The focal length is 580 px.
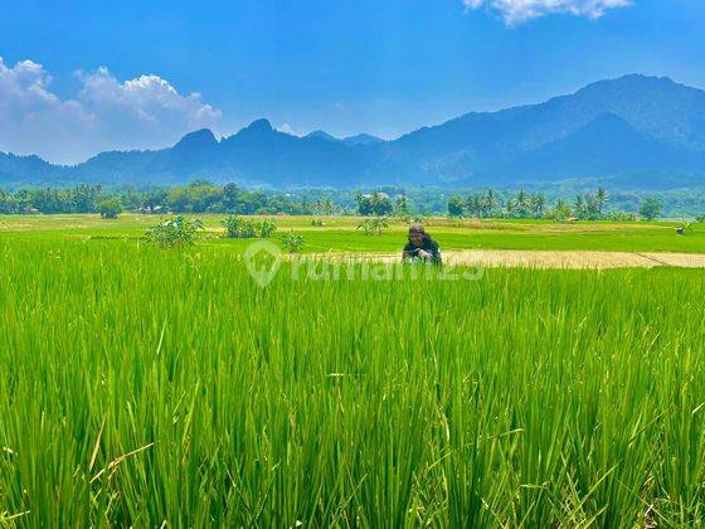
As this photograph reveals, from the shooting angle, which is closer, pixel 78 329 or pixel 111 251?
pixel 78 329

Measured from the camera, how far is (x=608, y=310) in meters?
3.83

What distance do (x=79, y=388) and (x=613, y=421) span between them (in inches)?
58.9

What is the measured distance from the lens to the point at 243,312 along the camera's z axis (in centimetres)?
309

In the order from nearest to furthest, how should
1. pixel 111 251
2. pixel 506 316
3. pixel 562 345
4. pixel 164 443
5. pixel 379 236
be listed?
pixel 164 443 → pixel 562 345 → pixel 506 316 → pixel 111 251 → pixel 379 236

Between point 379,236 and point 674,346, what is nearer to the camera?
point 674,346

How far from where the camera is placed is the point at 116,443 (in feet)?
4.61

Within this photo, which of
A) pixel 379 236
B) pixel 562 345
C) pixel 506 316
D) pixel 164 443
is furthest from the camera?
pixel 379 236

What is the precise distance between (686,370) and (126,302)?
277cm

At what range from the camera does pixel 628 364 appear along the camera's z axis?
77.0 inches

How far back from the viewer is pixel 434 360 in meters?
2.11

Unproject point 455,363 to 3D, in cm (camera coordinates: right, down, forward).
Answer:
(38, 37, 216)

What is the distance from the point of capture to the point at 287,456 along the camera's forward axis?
51.2 inches

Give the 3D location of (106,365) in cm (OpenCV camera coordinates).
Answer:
(-85, 35, 203)

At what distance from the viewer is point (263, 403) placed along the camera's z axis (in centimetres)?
157

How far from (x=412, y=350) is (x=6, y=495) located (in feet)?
5.10

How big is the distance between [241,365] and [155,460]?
2.16ft

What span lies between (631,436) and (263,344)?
154 centimetres

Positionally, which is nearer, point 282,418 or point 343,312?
point 282,418

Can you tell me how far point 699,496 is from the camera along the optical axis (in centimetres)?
154

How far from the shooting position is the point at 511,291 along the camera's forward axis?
15.5ft

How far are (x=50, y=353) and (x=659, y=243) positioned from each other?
50554mm

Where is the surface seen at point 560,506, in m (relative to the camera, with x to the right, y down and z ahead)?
(0.51, 0.60, 1.42)
